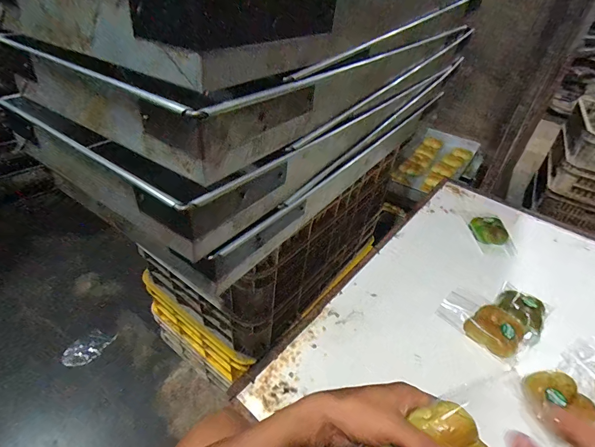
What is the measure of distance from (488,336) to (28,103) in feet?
3.111

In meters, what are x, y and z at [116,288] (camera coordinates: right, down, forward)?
(-0.602, 0.215, 1.094)

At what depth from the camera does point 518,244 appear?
3.487 ft

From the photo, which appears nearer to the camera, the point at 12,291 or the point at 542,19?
the point at 12,291

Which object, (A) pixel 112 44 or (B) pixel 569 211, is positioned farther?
(B) pixel 569 211

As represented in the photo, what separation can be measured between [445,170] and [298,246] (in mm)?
1373

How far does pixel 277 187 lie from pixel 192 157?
0.117 m

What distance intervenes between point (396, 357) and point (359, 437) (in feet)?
1.577

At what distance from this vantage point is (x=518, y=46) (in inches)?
73.55

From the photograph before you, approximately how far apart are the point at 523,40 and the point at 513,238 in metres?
1.425

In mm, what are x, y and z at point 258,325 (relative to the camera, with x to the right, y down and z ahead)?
(-77, 200, 647)

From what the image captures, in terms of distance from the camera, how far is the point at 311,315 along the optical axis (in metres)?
0.796

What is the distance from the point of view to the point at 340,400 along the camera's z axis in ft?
1.075

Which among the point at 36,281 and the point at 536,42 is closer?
the point at 36,281

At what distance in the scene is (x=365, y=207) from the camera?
840 mm

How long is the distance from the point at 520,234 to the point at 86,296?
1.439 meters

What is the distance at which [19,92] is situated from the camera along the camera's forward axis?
15.00 inches

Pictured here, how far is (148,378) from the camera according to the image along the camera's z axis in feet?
3.132

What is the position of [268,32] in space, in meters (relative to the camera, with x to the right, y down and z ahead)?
(-0.024, -0.152, 0.263)

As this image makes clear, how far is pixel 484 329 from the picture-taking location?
0.784 meters

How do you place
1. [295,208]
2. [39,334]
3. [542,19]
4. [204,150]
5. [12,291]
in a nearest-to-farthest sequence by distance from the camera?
[204,150], [295,208], [12,291], [39,334], [542,19]

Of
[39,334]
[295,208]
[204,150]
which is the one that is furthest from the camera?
[39,334]

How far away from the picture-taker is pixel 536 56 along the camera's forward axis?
183.7cm
